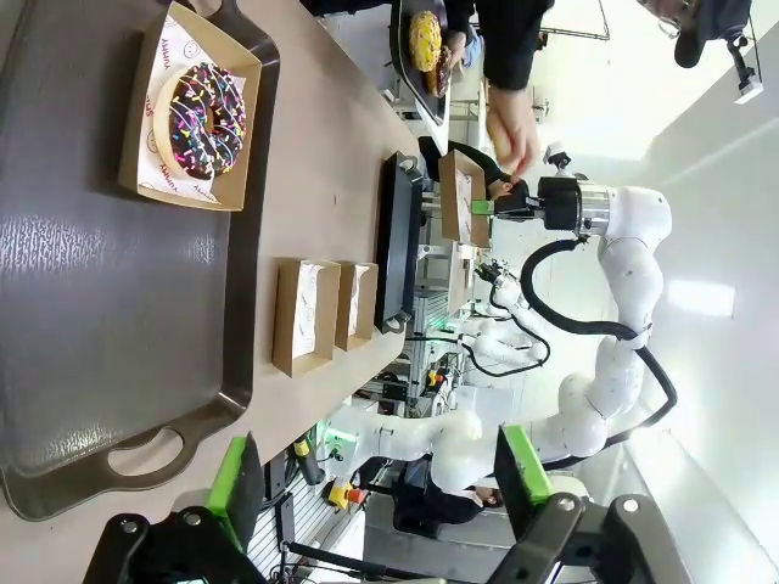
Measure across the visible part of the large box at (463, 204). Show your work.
Physical size ≈ 13.9 cm
Endpoints: (461, 153), (466, 244)
Size in pixels = √((466 − 461)² + (244 − 153)²) = 91 px
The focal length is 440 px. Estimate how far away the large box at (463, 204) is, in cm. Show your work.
Distance = focal length × physical size / size in pixels = 440 × 13.9 / 91 = 67.2 cm
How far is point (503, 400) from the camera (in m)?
2.697
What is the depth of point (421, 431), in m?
1.098
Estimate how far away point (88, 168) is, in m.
0.239
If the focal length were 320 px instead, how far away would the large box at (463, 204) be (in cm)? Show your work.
Distance = focal length × physical size / size in pixels = 320 × 13.9 / 91 = 48.9 cm
